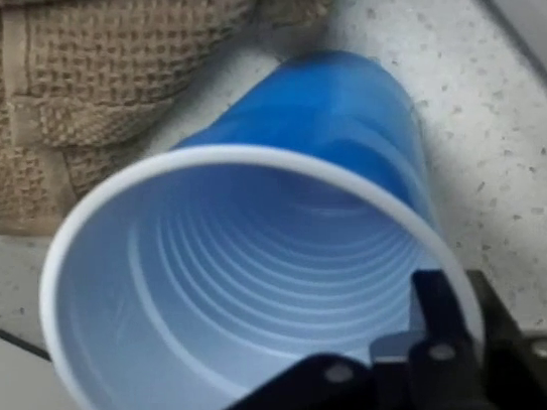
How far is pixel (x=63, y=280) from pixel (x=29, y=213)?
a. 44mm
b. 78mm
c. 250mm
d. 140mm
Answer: d.
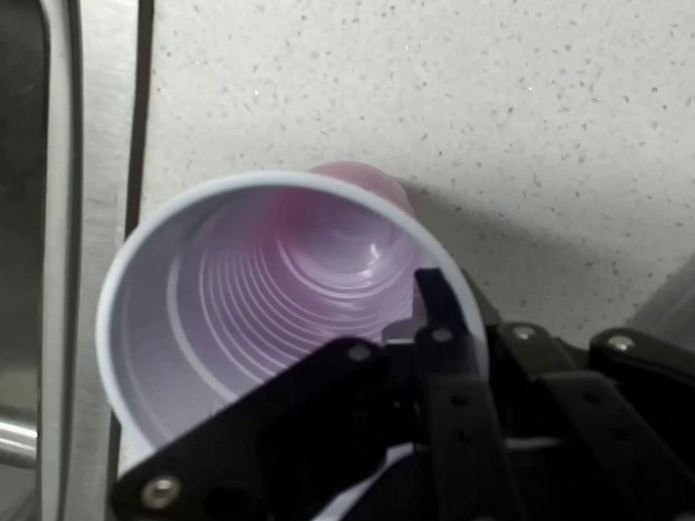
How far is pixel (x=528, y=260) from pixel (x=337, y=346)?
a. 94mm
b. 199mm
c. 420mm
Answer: b.
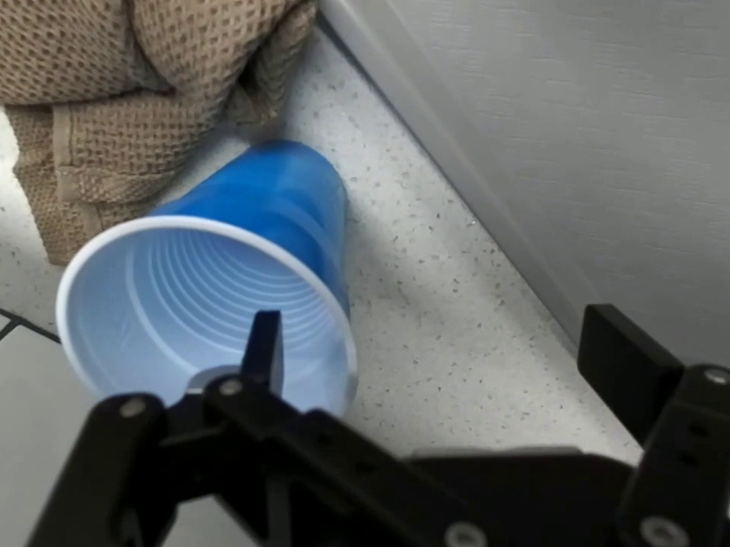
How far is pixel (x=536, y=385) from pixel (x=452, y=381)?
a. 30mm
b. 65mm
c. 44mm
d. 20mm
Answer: c.
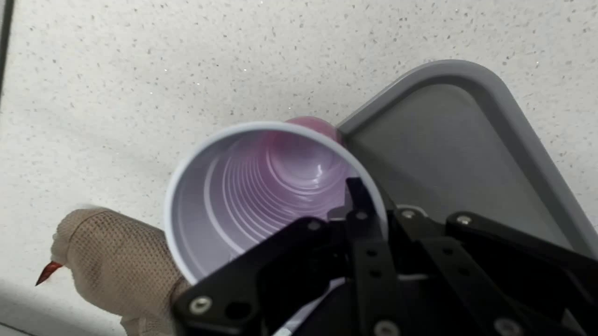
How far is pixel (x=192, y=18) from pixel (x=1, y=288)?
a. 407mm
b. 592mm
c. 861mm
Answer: a.
